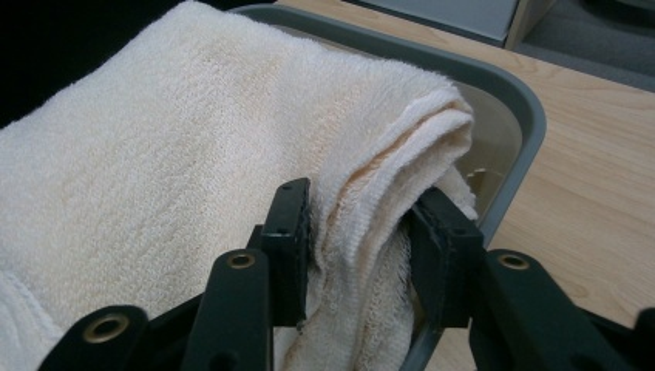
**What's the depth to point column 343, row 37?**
0.189 meters

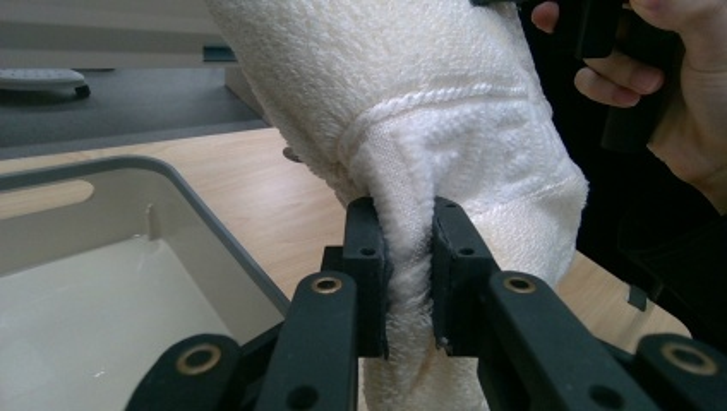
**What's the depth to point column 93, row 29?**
1.127 meters

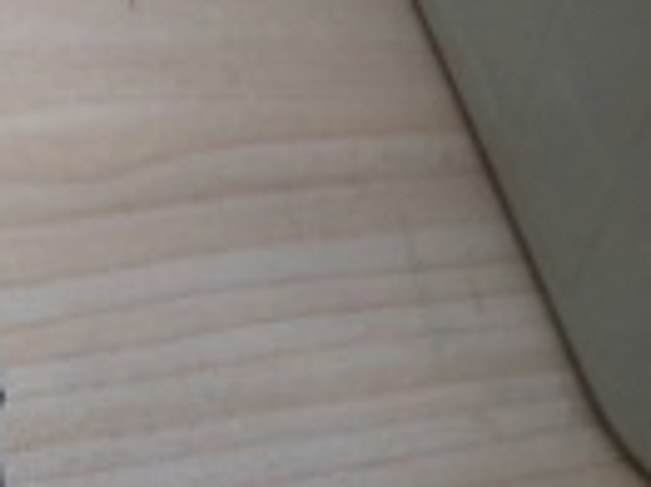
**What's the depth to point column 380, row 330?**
0.172 meters

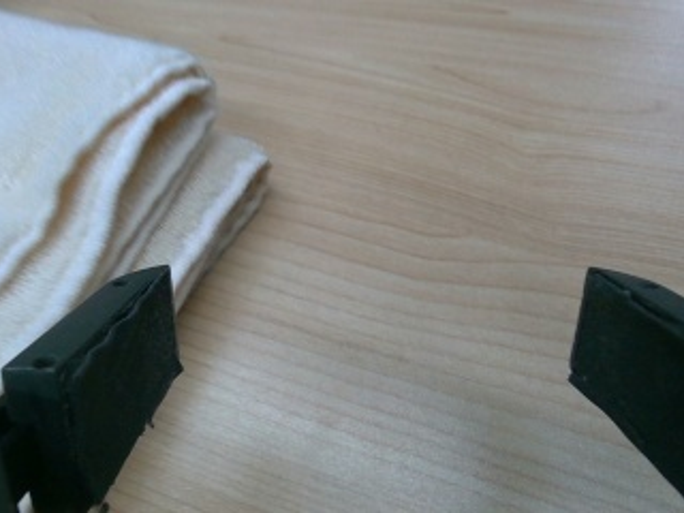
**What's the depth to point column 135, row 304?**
0.077 meters

